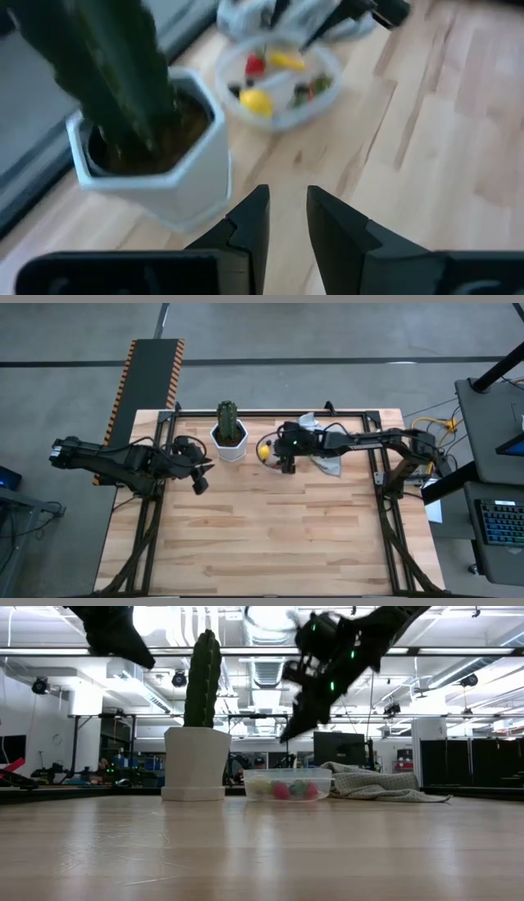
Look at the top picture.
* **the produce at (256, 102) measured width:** 0.052 m
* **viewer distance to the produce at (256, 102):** 0.390 m
